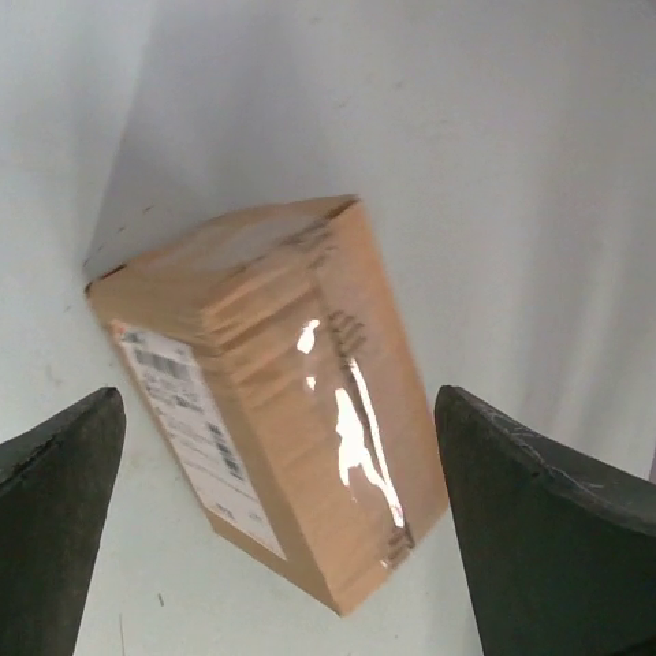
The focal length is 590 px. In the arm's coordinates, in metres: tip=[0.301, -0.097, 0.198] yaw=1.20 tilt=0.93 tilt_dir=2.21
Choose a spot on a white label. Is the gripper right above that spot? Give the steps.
White label: at (161, 361)
Spot straight below the gripper: (65, 324)
Error right in the picture ≈ 0.024 m
Error up in the picture ≈ -0.013 m
Picture right, in the arm's axes = (cos(yaw), sin(yaw)) = (cos(1.20), sin(1.20)) = (0.362, 0.932)
Picture up, in the arm's axes = (-sin(yaw), cos(yaw)) = (-0.932, 0.362)
Move = error right × picture right + error up × picture up = 0.024 × (0.362, 0.932) + (-0.013) × (-0.932, 0.362) = (0.021, 0.018) m
New position = tip + move = (0.301, -0.097) + (0.021, 0.018) = (0.322, -0.079) m
Distance to move = √(0.021² + 0.018²) = 0.028 m
Lined up (within 0.02 m)? 0.028 ≥ 0.02, so no
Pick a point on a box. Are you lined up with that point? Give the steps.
Box: at (249, 317)
Spot straight below the gripper: (65, 324)
Error right in the picture ≈ 0.035 m
Error up in the picture ≈ 0.012 m
Picture right, in the arm's axes = (cos(yaw), sin(yaw)) = (cos(1.20), sin(1.20)) = (0.362, 0.932)
Picture up, in the arm's axes = (-sin(yaw), cos(yaw)) = (-0.932, 0.362)
Move = error right × picture right + error up × picture up = 0.035 × (0.362, 0.932) + 0.012 × (-0.932, 0.362) = (0.001, 0.037) m
New position = tip + move = (0.301, -0.097) + (0.001, 0.037) = (0.302, -0.060) m
Distance to move = √(0.001² + 0.037²) = 0.037 m
Lined up (within 0.02 m)? 0.037 ≥ 0.02, so no
